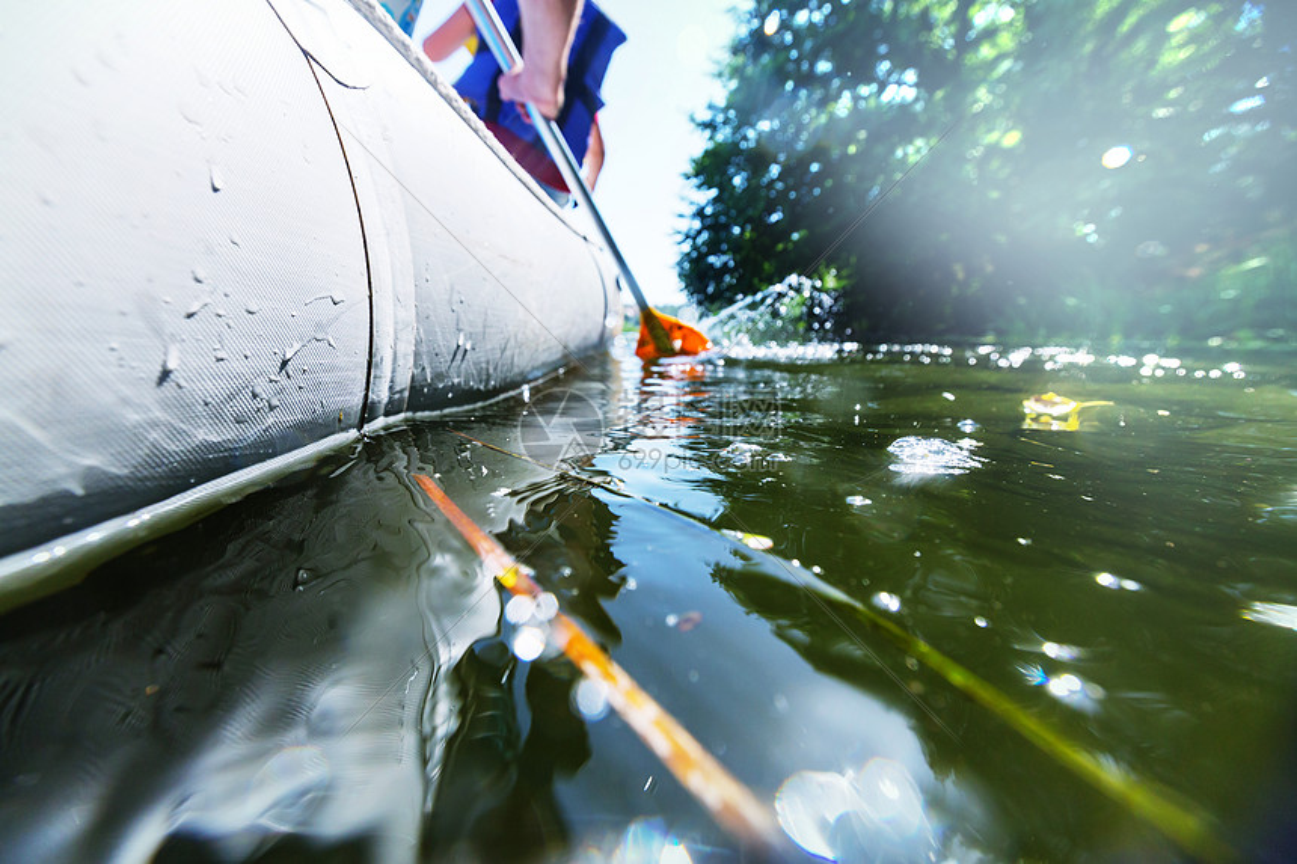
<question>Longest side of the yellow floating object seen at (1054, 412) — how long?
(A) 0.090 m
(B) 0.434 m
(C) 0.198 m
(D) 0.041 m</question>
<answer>A</answer>
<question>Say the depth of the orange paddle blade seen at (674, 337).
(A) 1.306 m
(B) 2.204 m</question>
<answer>A</answer>
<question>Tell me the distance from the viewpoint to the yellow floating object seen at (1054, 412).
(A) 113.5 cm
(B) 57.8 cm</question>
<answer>B</answer>
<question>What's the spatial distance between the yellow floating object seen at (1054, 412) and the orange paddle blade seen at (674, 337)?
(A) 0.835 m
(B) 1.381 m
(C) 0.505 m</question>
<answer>A</answer>
